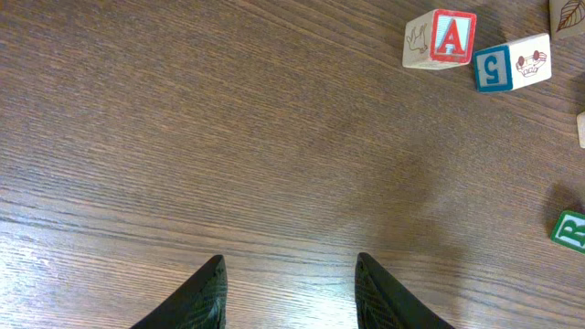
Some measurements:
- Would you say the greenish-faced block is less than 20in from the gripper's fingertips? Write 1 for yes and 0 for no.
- 1
